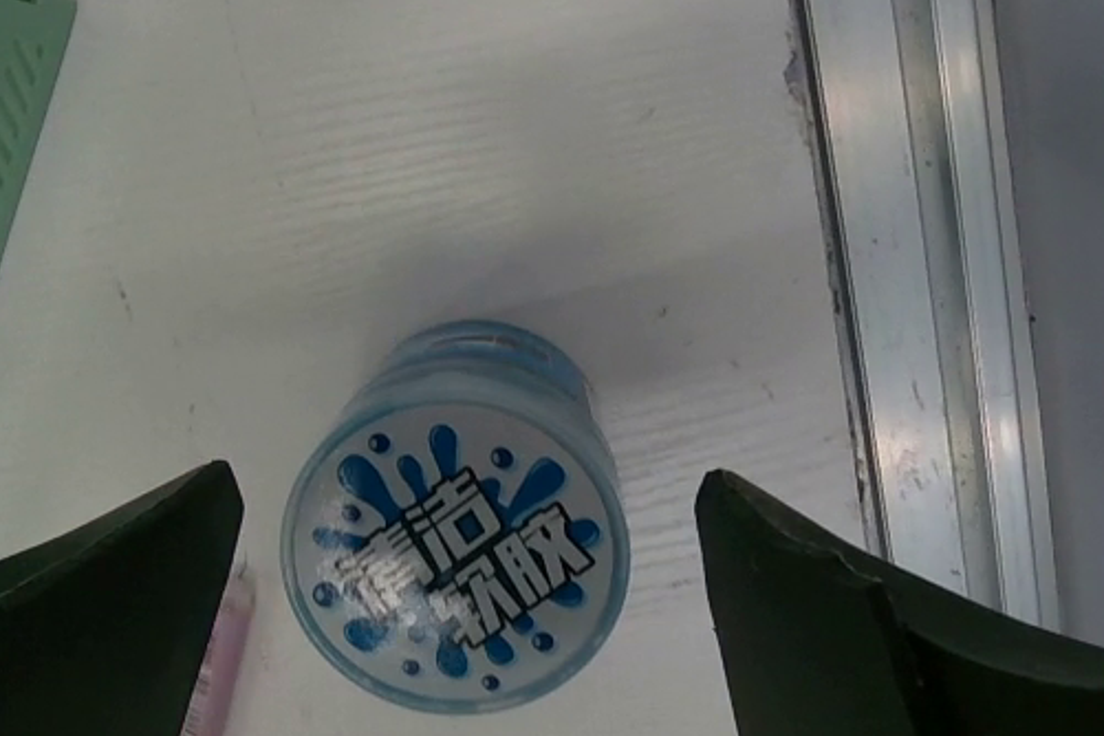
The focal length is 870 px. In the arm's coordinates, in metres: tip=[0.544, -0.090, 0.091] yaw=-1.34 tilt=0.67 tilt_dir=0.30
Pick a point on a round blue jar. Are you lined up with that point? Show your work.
Round blue jar: pixel (455, 543)
Where the gripper would land, going straight down: (467, 485)
Offset right in the image ≈ -0.003 m
Offset up in the image ≈ -0.011 m
Image right, in the arm's axes = (cos(yaw), sin(yaw)) = (cos(-1.34), sin(-1.34)) = (0.229, -0.973)
Image up, in the arm's axes = (-sin(yaw), cos(yaw)) = (0.973, 0.229)
Move = offset right · image right + offset up · image up = -0.003 · (0.229, -0.973) + (-0.011) · (0.973, 0.229) = (-0.011, 0.000) m
New position = tip + move = (0.544, -0.090) + (-0.011, 0.000) = (0.533, -0.090) m
Length of the move = √((-0.011)² + 0.000²) = 0.011 m
Lined up (within 0.02 m)? 0.011 < 0.02, so yes
